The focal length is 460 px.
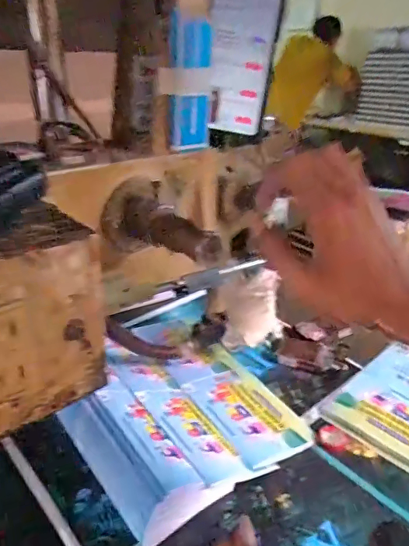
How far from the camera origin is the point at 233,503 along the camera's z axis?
0.468m

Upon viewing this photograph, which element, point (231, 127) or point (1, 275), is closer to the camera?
point (1, 275)

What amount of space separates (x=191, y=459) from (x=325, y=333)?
32.8cm

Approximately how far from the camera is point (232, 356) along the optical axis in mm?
684

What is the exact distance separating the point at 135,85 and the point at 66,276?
239mm

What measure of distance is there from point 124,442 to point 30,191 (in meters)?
0.276

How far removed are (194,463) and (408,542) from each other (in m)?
0.219

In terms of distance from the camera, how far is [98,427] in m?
0.488

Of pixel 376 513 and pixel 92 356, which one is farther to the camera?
pixel 376 513

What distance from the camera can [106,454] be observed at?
480 millimetres

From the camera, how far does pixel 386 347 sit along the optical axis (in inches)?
26.62

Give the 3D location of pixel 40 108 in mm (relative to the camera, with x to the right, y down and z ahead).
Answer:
(-140, -140, 391)

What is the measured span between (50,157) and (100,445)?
0.297m

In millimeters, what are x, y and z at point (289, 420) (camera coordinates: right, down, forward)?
(106, 182, 566)

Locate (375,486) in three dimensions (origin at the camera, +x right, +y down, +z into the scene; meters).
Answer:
(0.185, 0.231, 0.495)

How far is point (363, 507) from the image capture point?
0.471 meters

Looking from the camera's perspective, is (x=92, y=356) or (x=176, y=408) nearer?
(x=92, y=356)

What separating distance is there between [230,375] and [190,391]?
0.071 metres

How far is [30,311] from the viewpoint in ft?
0.952

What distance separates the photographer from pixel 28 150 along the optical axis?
0.399 m

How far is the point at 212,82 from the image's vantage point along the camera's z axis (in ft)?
1.629

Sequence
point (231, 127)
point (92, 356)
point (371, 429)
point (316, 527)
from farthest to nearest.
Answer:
point (371, 429) > point (231, 127) > point (316, 527) > point (92, 356)

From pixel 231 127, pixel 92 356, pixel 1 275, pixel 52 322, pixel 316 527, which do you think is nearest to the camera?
pixel 1 275
